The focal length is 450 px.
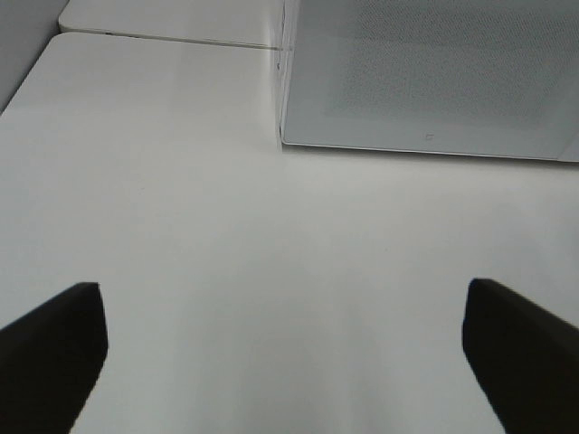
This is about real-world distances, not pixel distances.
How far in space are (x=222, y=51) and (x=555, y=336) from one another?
2.079 ft

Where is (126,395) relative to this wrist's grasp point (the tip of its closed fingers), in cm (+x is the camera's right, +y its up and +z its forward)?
(-11.9, -11.4, 21.0)

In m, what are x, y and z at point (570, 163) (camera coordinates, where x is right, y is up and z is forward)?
(0.341, 0.041, 0.544)

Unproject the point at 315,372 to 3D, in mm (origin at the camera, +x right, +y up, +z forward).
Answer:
(22, -138, 352)

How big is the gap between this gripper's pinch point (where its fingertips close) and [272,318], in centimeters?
27.0

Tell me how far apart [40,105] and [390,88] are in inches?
16.31

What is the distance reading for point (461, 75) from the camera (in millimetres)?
437

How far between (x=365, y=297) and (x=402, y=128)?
0.639 feet

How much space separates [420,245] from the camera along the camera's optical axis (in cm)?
44.5

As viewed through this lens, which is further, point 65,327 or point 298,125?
point 298,125

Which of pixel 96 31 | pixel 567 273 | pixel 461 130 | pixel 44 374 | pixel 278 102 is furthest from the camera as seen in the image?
pixel 96 31

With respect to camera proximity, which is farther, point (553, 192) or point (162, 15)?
point (162, 15)

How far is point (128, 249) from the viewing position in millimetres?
417

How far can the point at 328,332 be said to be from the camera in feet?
1.23

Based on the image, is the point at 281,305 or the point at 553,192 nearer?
the point at 281,305

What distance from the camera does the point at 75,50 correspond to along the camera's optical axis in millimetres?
630

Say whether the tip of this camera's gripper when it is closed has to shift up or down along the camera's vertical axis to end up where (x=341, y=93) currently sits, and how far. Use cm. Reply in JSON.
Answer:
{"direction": "up", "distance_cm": 13.6}

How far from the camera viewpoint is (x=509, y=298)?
0.345ft

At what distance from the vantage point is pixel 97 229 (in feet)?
1.41

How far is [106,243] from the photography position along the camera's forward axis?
1.378ft

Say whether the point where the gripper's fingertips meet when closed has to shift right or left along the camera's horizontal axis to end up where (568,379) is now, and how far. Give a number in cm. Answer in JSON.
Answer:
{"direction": "right", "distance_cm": 5.1}

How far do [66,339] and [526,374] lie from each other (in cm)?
10.0

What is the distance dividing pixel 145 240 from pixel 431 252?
0.908 feet

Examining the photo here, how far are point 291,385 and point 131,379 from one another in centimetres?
12.1

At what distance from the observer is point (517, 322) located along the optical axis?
9.8 centimetres

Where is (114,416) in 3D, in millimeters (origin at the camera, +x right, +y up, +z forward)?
(-123, -156, 321)

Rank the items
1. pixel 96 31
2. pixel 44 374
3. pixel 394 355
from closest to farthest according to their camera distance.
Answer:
pixel 44 374 → pixel 394 355 → pixel 96 31
